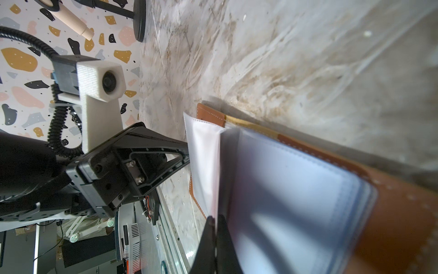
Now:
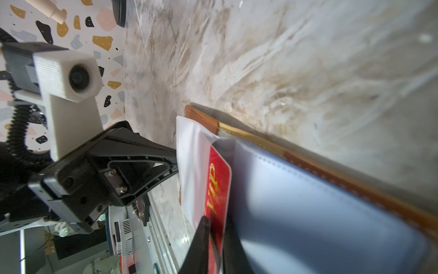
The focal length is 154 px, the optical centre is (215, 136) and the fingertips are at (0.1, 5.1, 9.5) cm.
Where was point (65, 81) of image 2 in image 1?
[100, 84]
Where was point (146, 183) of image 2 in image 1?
[160, 173]
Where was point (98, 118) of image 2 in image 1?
[120, 118]
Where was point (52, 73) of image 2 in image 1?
[90, 78]
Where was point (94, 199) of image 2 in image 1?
[116, 187]
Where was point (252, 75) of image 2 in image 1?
[253, 71]
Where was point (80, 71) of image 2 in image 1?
[109, 77]
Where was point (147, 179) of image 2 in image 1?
[161, 171]
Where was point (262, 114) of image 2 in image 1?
[261, 102]
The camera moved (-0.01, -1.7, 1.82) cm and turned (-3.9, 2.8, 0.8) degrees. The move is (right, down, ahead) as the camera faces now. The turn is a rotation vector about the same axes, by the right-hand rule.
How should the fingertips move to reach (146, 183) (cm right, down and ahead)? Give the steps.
In image 1: (160, 173)
Lens distortion: small
Corrected for the turn = (160, 173) rotated by (3.9, -2.8, -0.8) degrees = (153, 163)
Parallax in y = 163 - 183 = -20 px
Pixels from centre = 163 - 136 = 27 px
Depth = (focal length × move down - pixels from centre × move ahead) / parallax = (154 × (-1.7) - 27 × 1.82) / (-20) = (-261.8 - 49.14) / (-20) = -310.94 / (-20) = 15.5 cm
Right of the camera ≈ -7.1 cm
Down from the camera ≈ 4.4 cm
From the fingertips = (right, down, depth) - fingertips = (-7.1, 4.4, 15.5) - (0.1, 5.1, 9.5) = (-7.2, -0.7, 6.0) cm
Between the fingers? no
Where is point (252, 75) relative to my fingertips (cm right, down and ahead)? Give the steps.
In image 1: (253, 71)
Lens distortion: small, but non-square pixels can throw off triangulation
Depth by eye ≈ 8.3 cm
Right of the camera ≈ 2.0 cm
Down from the camera ≈ -3.1 cm
From the fingertips = (right, down, depth) - fingertips = (2.0, -3.1, 8.3) - (0.1, 5.1, 9.5) = (1.9, -8.2, -1.2) cm
Between the fingers? no
